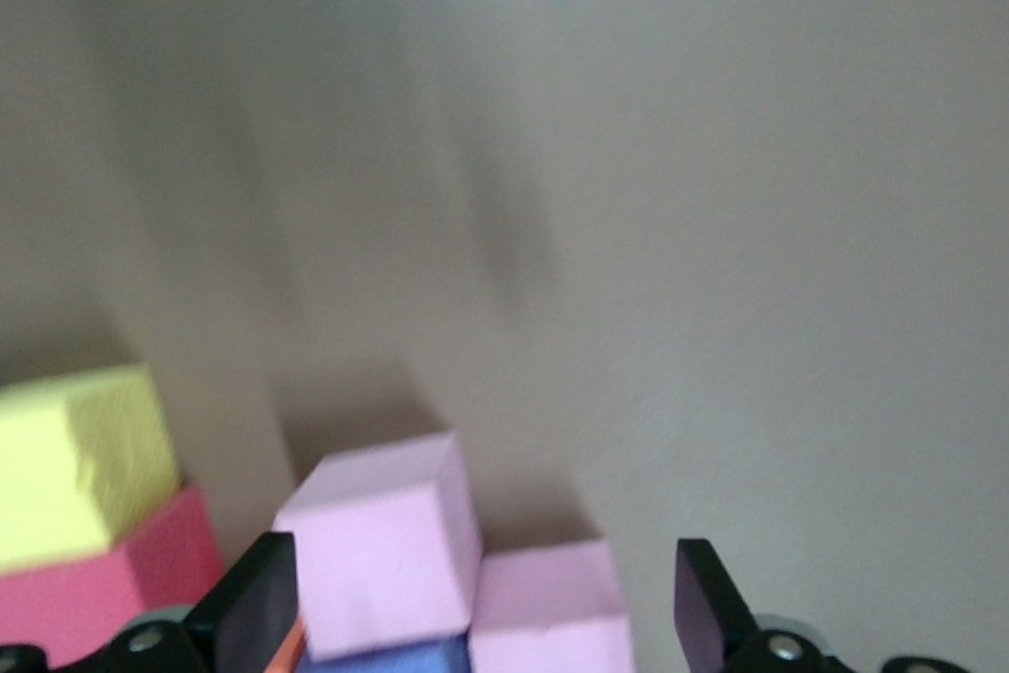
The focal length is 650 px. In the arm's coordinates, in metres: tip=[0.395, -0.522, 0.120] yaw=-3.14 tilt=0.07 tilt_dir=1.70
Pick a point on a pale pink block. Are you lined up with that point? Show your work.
Pale pink block: at (383, 527)
Spot straight below the gripper: (502, 421)
Offset right in the image ≈ -0.041 m
Offset up in the image ≈ -0.020 m
Image right, in the arm's axes = (cos(yaw), sin(yaw)) = (cos(-3.14), sin(-3.14)) = (-1.000, -0.002)
Image up, in the arm's axes = (-sin(yaw), cos(yaw)) = (0.002, -1.000)
Move = offset right × image right + offset up × image up = -0.041 × (-1.000, -0.002) + (-0.020) × (0.002, -1.000) = (0.041, 0.020) m
New position = tip + move = (0.395, -0.522) + (0.041, 0.020) = (0.436, -0.502) m
Distance to move = √(0.041² + 0.020²) = 0.046 m
Lined up (within 0.02 m)? 0.046 ≥ 0.02, so no
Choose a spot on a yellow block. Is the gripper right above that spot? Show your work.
Yellow block: at (84, 468)
Spot straight below the gripper: (502, 421)
Offset right in the image ≈ -0.153 m
Offset up in the image ≈ 0.001 m
Image right, in the arm's axes = (cos(yaw), sin(yaw)) = (cos(-3.14), sin(-3.14)) = (-1.000, -0.002)
Image up, in the arm's axes = (-sin(yaw), cos(yaw)) = (0.002, -1.000)
Move = offset right × image right + offset up × image up = -0.153 × (-1.000, -0.002) + 0.001 × (0.002, -1.000) = (0.153, -0.001) m
New position = tip + move = (0.395, -0.522) + (0.153, -0.001) = (0.548, -0.523) m
Distance to move = √(0.153² + (-0.001)²) = 0.153 m
Lined up (within 0.02 m)? 0.153 ≥ 0.02, so no
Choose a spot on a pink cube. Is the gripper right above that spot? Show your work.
Pink cube: at (69, 607)
Spot straight below the gripper: (502, 421)
Offset right in the image ≈ -0.163 m
Offset up in the image ≈ -0.052 m
Image right, in the arm's axes = (cos(yaw), sin(yaw)) = (cos(-3.14), sin(-3.14)) = (-1.000, -0.002)
Image up, in the arm's axes = (-sin(yaw), cos(yaw)) = (0.002, -1.000)
Move = offset right × image right + offset up × image up = -0.163 × (-1.000, -0.002) + (-0.052) × (0.002, -1.000) = (0.163, 0.052) m
New position = tip + move = (0.395, -0.522) + (0.163, 0.052) = (0.558, -0.470) m
Distance to move = √(0.163² + 0.052²) = 0.171 m
Lined up (within 0.02 m)? 0.171 ≥ 0.02, so no
